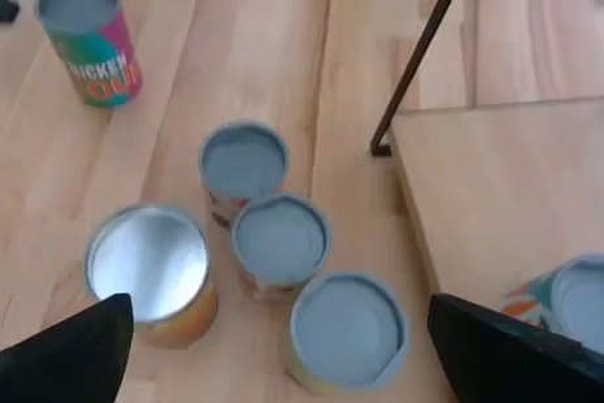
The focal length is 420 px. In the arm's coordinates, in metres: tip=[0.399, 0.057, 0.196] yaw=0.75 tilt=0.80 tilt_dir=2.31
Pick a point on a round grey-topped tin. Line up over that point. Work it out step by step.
Round grey-topped tin: pixel (148, 260)
Going straight down, the gripper lands at: (260, 388)
Gap right in the picture ≈ -0.063 m
Gap up in the picture ≈ 0.054 m
Picture right, in the arm's axes = (cos(yaw), sin(yaw)) = (cos(0.75), sin(0.75)) = (0.732, 0.682)
Picture up, in the arm's axes = (-sin(yaw), cos(yaw)) = (-0.682, 0.732)
Move = gap right * picture right + gap up * picture up = -0.063 * (0.732, 0.682) + 0.054 * (-0.682, 0.732) = (-0.083, -0.003) m
Target = tip + move = (0.399, 0.057) + (-0.083, -0.003) = (0.316, 0.054) m
Distance to move = sqrt((-0.083)^2 + (-0.003)^2) = 0.083 m
Lined up before the move (within 0.02 m)? 0.083 >= 0.02, so no
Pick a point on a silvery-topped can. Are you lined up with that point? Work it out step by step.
Silvery-topped can: pixel (85, 25)
Going straight down, the gripper lands at: (260, 388)
Gap right in the picture ≈ -0.133 m
Gap up in the picture ≈ 0.249 m
Picture right, in the arm's axes = (cos(yaw), sin(yaw)) = (cos(0.75), sin(0.75)) = (0.732, 0.682)
Picture up, in the arm's axes = (-sin(yaw), cos(yaw)) = (-0.682, 0.732)
Move = gap right * picture right + gap up * picture up = -0.133 * (0.732, 0.682) + 0.249 * (-0.682, 0.732) = (-0.267, 0.092) m
Target = tip + move = (0.399, 0.057) + (-0.267, 0.092) = (0.132, 0.149) m
Distance to move = sqrt((-0.267)^2 + 0.092^2) = 0.282 m
Lined up (within 0.02 m)? 0.282 >= 0.02, so no
